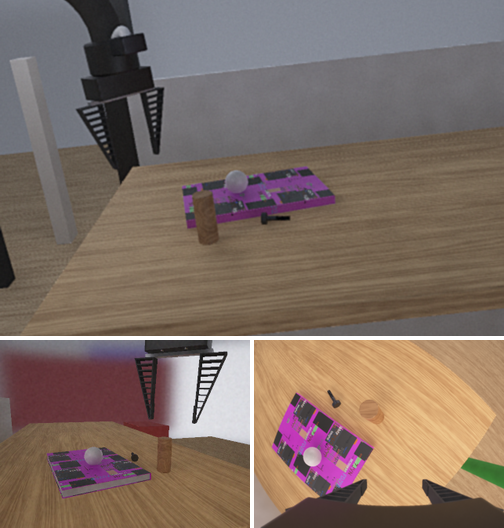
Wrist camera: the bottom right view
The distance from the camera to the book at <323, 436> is 28.4 centimetres.
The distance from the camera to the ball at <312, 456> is 24.8 centimetres.
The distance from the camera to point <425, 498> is 26.0 centimetres.
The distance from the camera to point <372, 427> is 28.3 centimetres.
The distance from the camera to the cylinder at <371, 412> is 20.8 centimetres.
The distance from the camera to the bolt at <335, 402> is 27.9 centimetres.
